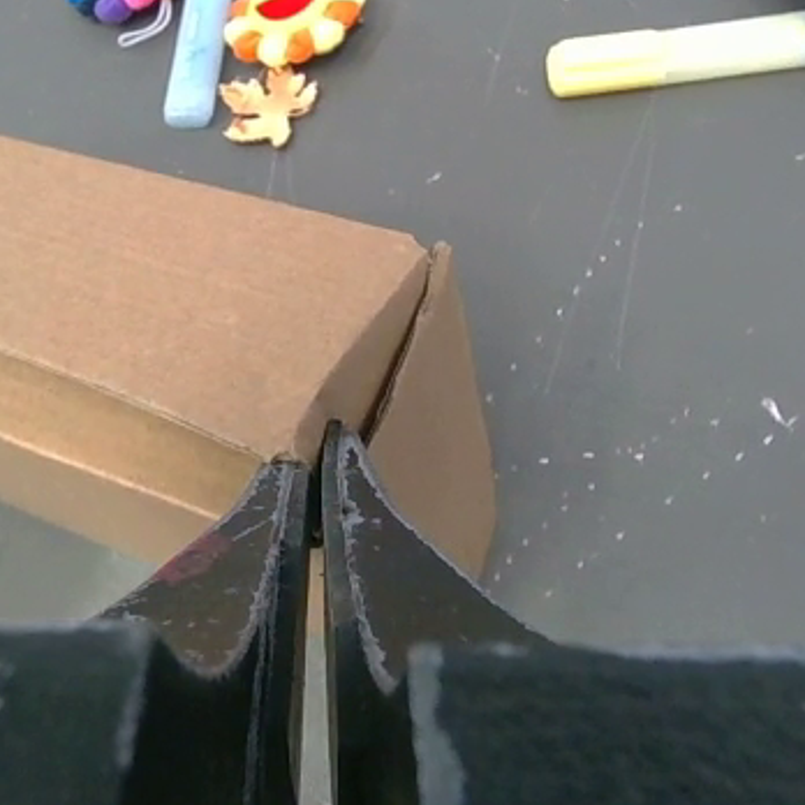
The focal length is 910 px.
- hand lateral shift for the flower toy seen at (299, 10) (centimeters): 1.5 left
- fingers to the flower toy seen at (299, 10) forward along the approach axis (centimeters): 29.3
